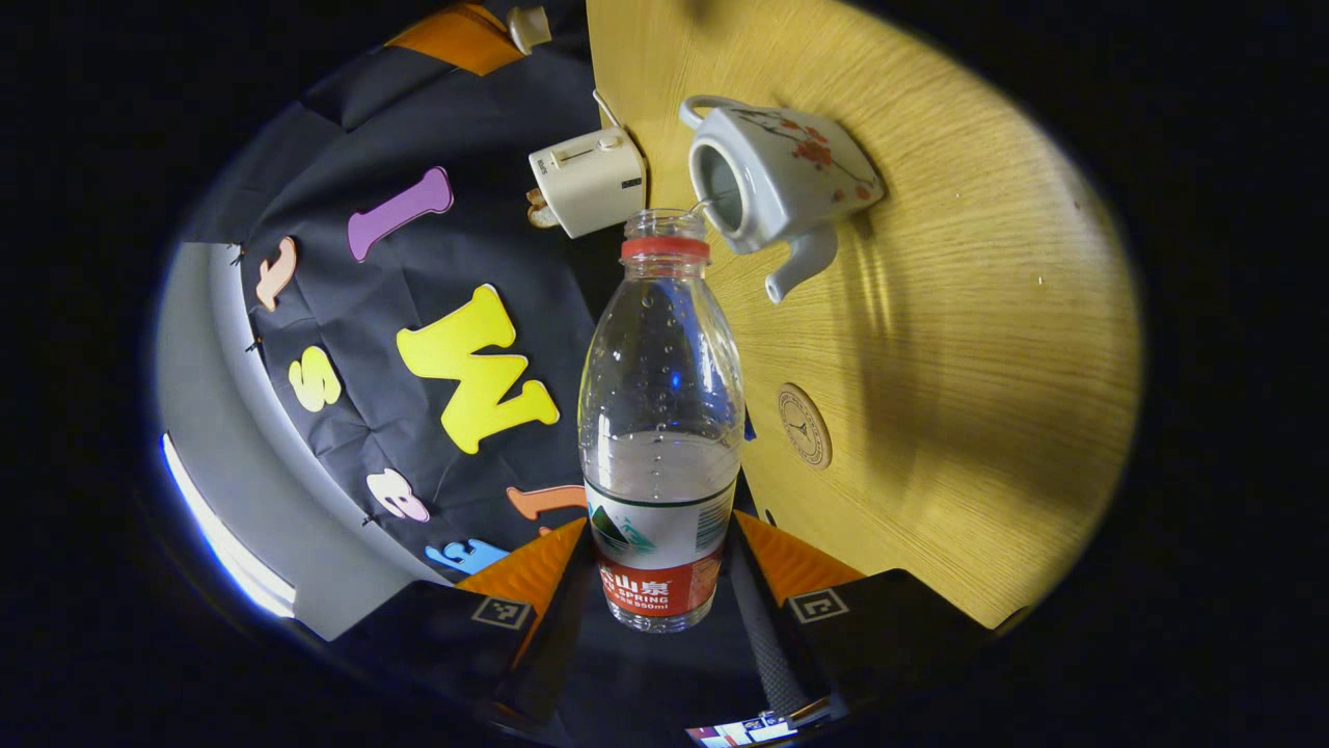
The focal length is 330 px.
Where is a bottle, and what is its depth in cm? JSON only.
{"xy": [661, 377], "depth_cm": 9.4}
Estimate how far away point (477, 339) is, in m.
0.58
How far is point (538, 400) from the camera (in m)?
0.62
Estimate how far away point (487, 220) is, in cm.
50.0
